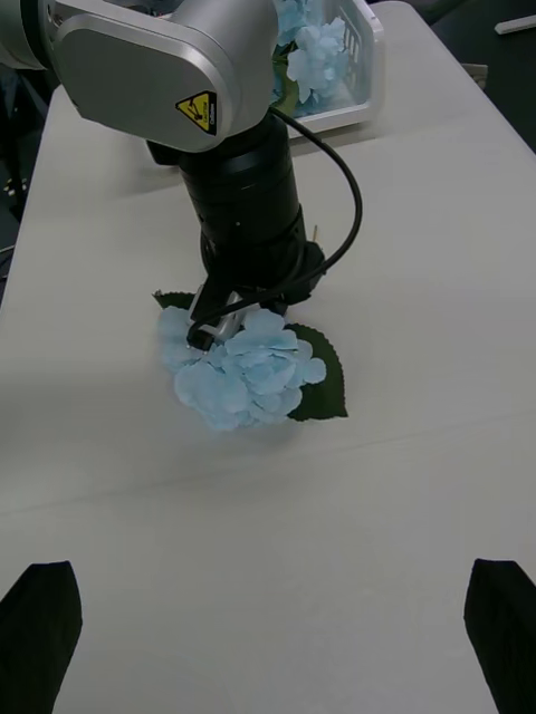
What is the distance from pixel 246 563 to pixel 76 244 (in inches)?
19.13

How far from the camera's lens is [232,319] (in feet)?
1.247

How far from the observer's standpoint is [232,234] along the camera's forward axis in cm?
34.8

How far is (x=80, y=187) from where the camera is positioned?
2.261ft

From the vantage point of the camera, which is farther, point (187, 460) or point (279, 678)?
point (187, 460)

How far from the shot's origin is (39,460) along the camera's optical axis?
17.38 inches

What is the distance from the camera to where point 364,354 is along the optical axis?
1.475 ft

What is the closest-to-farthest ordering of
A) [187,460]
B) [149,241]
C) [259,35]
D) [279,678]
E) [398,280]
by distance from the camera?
[259,35] → [279,678] → [187,460] → [398,280] → [149,241]

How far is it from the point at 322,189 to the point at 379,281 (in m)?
0.183

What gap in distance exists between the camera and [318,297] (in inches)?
19.61

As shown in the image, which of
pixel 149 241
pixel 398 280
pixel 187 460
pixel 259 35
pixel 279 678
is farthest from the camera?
pixel 149 241

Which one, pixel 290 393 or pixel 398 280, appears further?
pixel 398 280

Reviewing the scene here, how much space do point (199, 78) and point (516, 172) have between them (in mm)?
485

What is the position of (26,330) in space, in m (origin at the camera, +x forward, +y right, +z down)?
(0.541, -0.293, -0.034)

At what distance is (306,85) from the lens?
621 mm

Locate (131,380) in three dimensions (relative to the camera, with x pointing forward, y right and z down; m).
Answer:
(0.476, -0.142, 0.024)

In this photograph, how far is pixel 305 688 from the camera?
310 mm

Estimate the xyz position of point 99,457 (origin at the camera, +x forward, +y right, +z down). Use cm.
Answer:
(43.2, -16.0, 9.8)

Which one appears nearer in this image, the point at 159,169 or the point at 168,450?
the point at 168,450

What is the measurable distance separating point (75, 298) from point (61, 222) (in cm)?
16.6

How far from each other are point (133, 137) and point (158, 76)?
22.37 inches

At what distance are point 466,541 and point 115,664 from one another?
290 millimetres

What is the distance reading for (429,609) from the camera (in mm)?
324
